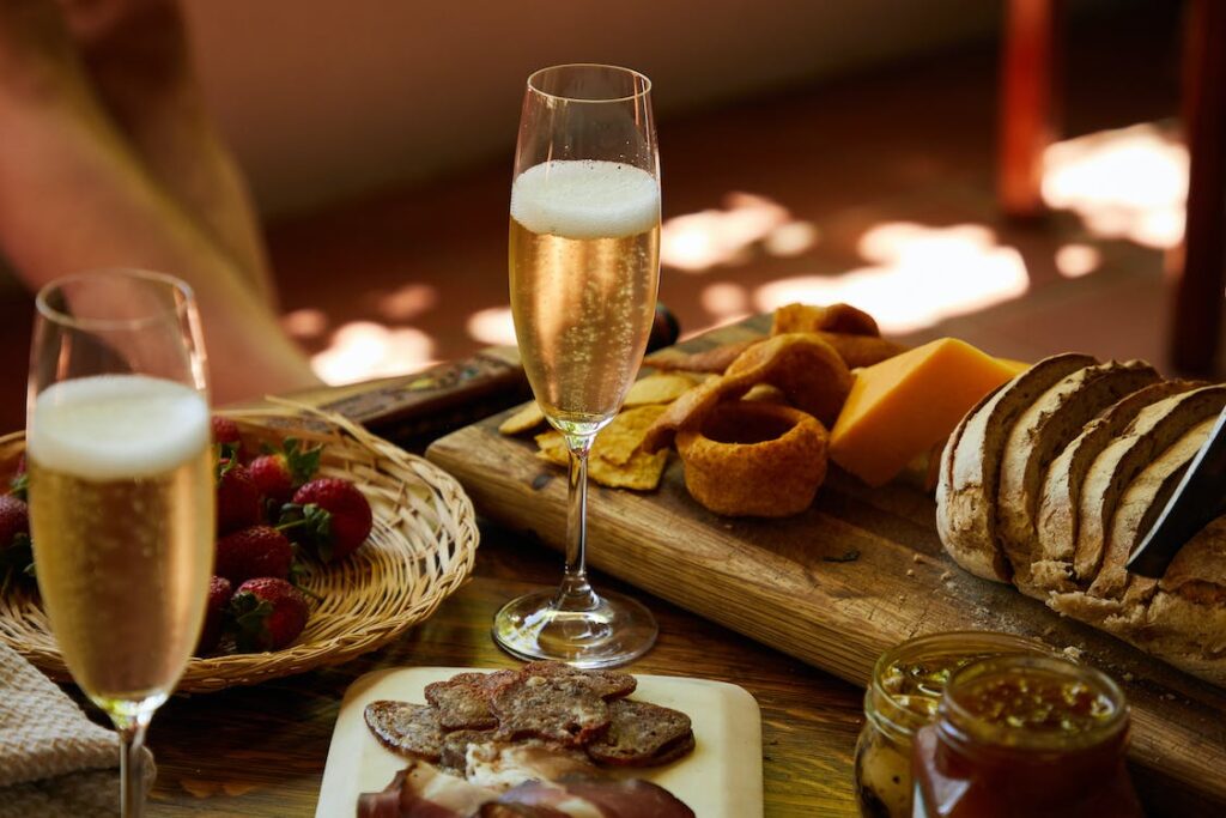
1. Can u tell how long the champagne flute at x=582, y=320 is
0.226 m.
